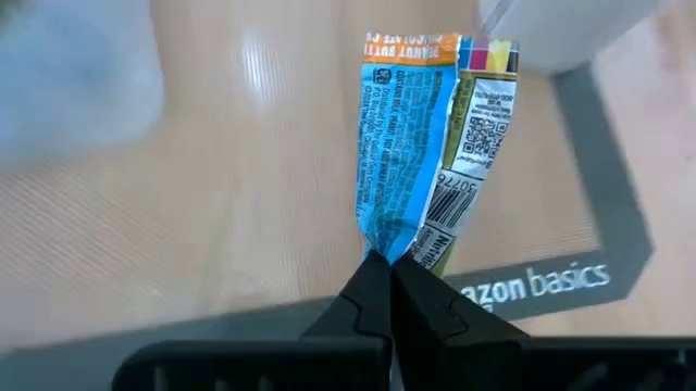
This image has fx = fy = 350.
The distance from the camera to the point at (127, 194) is 166 mm.
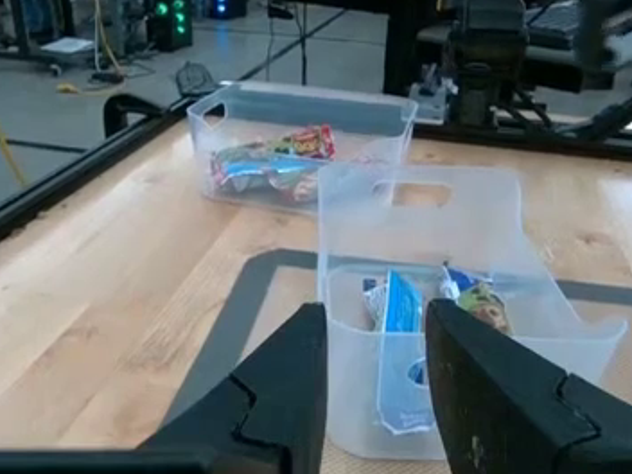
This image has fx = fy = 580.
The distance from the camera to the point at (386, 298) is 366 mm.
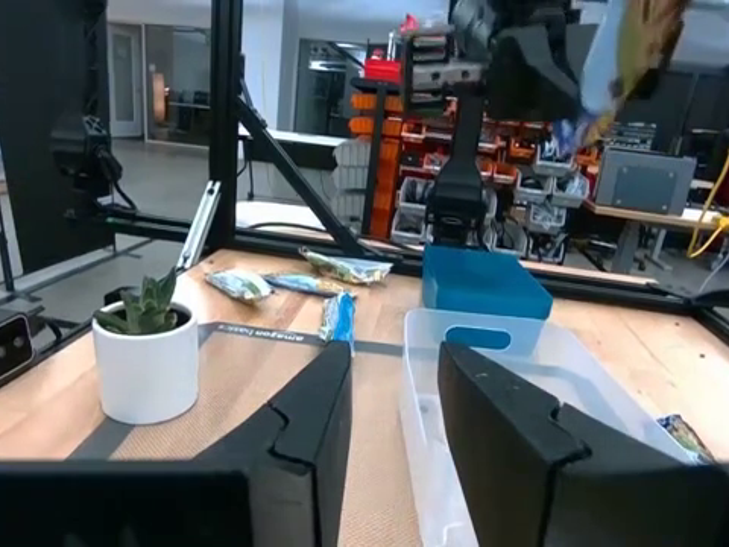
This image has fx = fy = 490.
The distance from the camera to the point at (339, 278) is 713 mm.
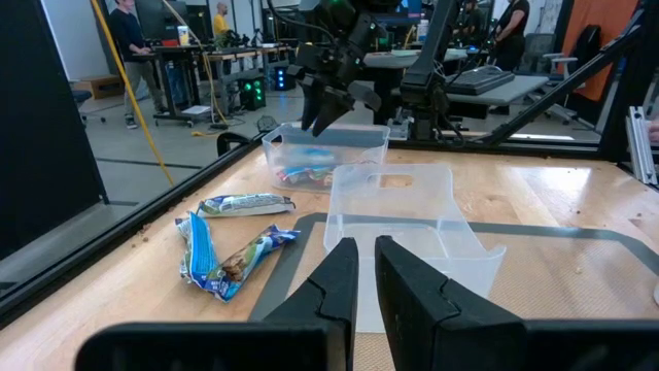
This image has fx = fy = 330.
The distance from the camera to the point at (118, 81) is 5324 mm.
